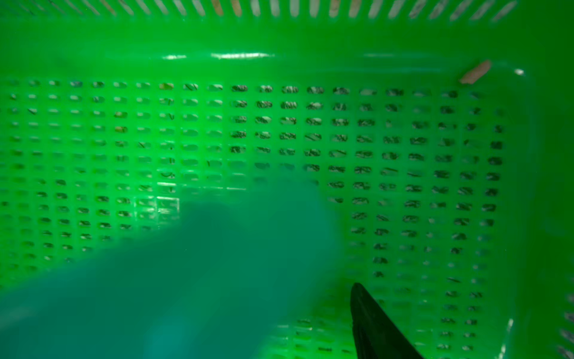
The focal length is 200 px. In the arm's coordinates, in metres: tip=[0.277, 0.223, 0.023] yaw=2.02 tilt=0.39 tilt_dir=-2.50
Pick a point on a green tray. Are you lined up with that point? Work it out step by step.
Green tray: pixel (166, 101)
Spot straight below the gripper: (292, 280)
Offset right in the image ≈ -0.064 m
Offset up in the image ≈ 0.086 m
Image right, in the arm's axes = (cos(yaw), sin(yaw)) = (cos(2.02), sin(2.02)) = (-0.434, 0.901)
Image up, in the arm's axes = (-sin(yaw), cos(yaw)) = (-0.901, -0.434)
Move = offset right × image right + offset up × image up = -0.064 × (-0.434, 0.901) + 0.086 × (-0.901, -0.434) = (-0.050, -0.095) m
Goal = tip + move = (0.277, 0.223) + (-0.050, -0.095) = (0.227, 0.128) m
Length of the move = √((-0.050)² + (-0.095)²) = 0.107 m
Lined up (within 0.02 m)? 0.107 ≥ 0.02, so no
